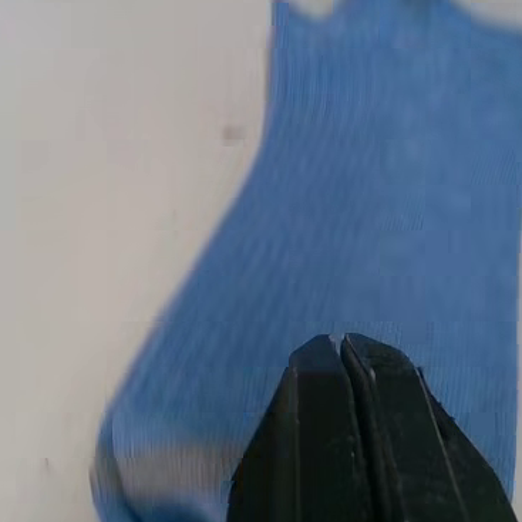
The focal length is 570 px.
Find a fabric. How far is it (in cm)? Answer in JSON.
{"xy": [417, 113], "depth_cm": 18.2}
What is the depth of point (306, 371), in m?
0.076
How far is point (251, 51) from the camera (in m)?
0.208
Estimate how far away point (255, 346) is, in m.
0.122
